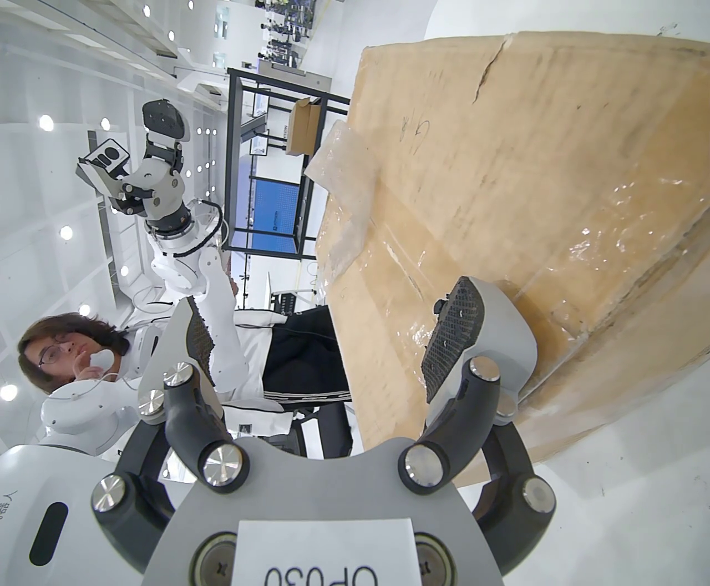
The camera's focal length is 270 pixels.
From this vantage point, how far off is point (493, 129)? Measure in centimeters. Answer: I'd say 10.1 cm.
From this vantage point, how far off is point (444, 157)? Measure in centimeters. Answer: I'd say 13.1 cm.
From this vantage point, how far off is point (500, 505)? Measure in centimeters. Answer: I'd say 5.9 cm.
